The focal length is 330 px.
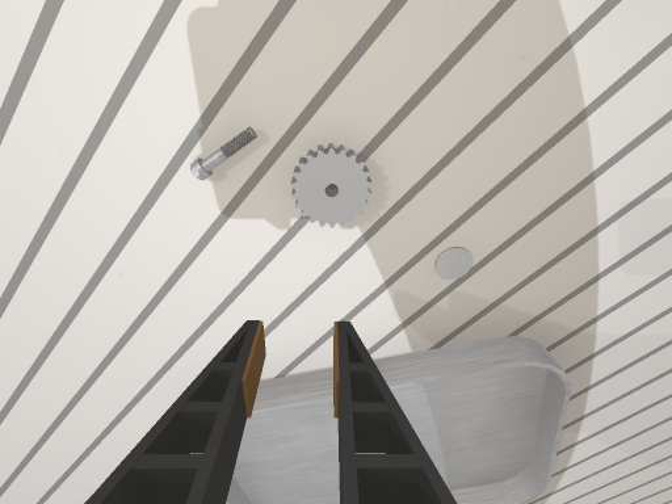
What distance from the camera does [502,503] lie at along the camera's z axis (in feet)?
1.014

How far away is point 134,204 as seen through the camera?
0.170 m

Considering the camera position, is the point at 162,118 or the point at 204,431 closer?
the point at 204,431

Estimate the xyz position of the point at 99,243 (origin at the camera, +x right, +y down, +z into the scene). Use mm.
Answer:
(-130, -5, 180)

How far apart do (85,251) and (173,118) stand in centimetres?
9.4

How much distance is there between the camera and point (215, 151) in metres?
0.153

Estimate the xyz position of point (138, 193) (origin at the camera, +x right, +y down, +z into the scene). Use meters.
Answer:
(-0.101, -0.030, 0.167)

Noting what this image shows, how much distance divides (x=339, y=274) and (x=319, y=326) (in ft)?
0.138

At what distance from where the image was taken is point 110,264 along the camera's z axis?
18.6 centimetres

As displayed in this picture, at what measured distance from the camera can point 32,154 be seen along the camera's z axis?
6.12 inches

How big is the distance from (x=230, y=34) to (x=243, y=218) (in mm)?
83

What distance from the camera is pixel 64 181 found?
6.39 inches

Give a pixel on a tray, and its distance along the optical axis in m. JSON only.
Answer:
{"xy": [453, 419], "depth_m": 0.269}

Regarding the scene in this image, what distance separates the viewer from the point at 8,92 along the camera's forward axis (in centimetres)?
14.3

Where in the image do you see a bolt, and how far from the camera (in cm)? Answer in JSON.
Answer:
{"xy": [222, 154], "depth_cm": 15.2}

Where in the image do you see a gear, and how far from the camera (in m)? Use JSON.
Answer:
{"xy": [326, 173], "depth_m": 0.155}

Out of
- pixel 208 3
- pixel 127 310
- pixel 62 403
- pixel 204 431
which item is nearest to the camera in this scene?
pixel 204 431

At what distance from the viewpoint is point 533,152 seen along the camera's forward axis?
167mm

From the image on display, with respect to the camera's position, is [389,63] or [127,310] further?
[127,310]

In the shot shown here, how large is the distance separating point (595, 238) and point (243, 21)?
21.9 centimetres

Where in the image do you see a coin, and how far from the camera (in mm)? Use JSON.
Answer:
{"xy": [453, 263], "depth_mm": 195}
